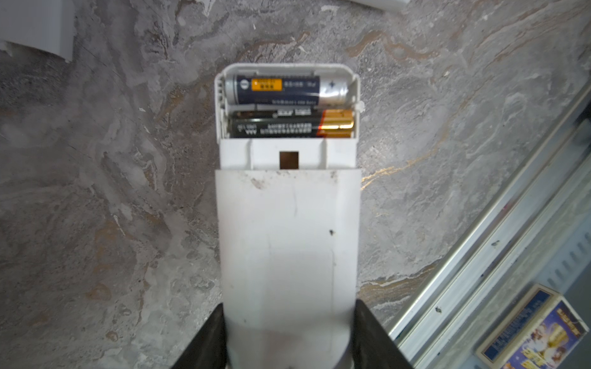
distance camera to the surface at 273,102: 8 centimeters
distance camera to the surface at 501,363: 19 centimeters
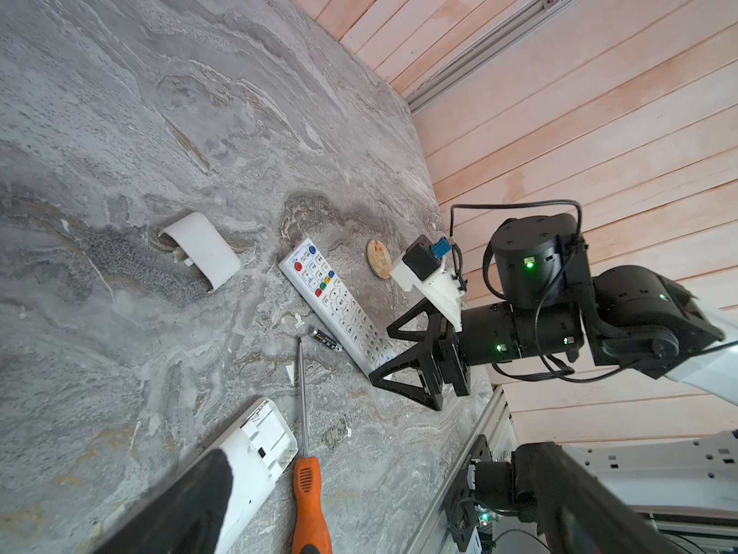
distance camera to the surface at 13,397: 16 centimeters
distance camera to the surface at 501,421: 69 centimeters
